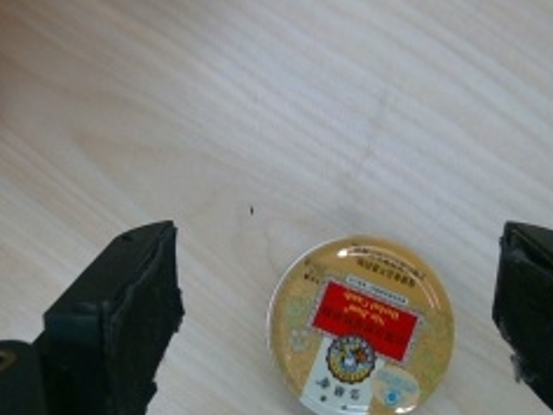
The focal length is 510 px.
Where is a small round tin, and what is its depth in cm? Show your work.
Position in the image: (362, 329)
Edges: (270, 331), (453, 331)
Span in pixels = 453 - 270 = 183 px
Actual span ≈ 6.8 cm
Distance = focal length · actual span / span in pixels = 510 · 6.8 / 183 = 19.0 cm
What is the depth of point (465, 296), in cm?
21.6
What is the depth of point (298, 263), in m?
0.191
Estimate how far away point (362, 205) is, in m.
0.219
